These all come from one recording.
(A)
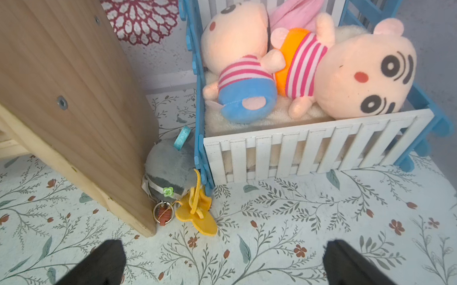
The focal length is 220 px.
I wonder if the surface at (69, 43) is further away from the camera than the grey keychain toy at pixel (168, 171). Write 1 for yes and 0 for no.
0
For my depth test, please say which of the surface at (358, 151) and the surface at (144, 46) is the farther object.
the surface at (144, 46)
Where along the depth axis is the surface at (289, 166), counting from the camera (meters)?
0.314 metres
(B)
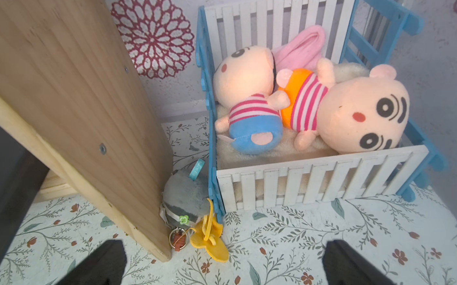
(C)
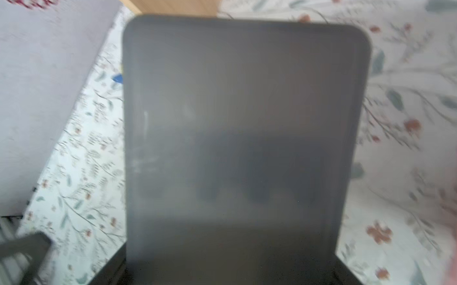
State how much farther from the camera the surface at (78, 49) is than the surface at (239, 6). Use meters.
0.198 metres
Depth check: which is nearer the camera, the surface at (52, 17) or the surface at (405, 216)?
the surface at (405, 216)
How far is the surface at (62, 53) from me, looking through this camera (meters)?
0.503 metres
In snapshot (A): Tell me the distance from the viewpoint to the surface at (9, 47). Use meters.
0.121 metres
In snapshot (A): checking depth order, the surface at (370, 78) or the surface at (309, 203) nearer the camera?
the surface at (370, 78)
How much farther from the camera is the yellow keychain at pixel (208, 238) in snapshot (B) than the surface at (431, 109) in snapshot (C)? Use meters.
0.118 metres
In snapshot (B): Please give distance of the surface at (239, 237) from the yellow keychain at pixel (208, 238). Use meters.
0.053 metres
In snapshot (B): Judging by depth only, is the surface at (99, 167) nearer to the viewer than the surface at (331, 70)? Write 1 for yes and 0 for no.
1
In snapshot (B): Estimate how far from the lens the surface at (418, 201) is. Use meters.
0.343 metres
